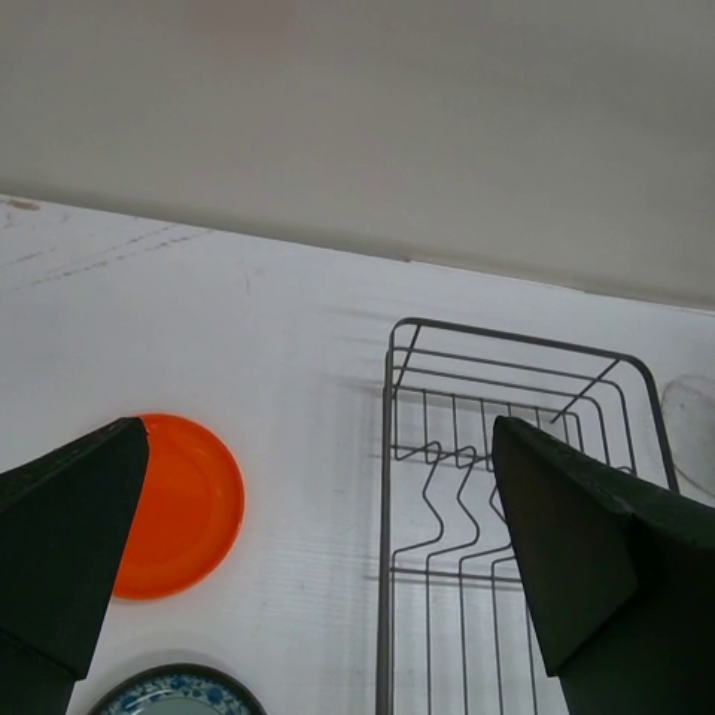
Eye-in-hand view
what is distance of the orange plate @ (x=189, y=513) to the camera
From the viewpoint of this photo, the orange plate is 19.2 inches away.
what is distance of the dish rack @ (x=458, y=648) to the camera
From the viewpoint of this photo, the dish rack is 19.2 inches away.
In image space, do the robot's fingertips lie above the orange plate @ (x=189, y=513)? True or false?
True.
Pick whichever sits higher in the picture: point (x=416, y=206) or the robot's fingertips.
In the picture, point (x=416, y=206) appears higher than the robot's fingertips.
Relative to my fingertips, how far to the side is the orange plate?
Centering the tool tip on the orange plate calls for a sideways translation of 4.6 inches left.
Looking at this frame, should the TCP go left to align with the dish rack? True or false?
false
